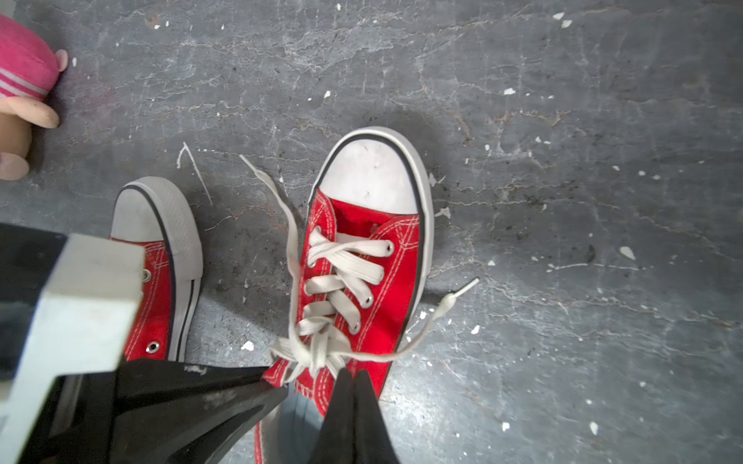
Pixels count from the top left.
**Question:** Tell me whether the shoe at (153, 223) is left or right of the end effector. Tell me briefly.
**Answer:** Pretty sure it's left.

**Question:** Looking down the gripper's axis, how far ahead of the tips is the shoe at (153, 223)? No need to be exact. Tell me briefly.
**Answer:** I'd say 128 mm.

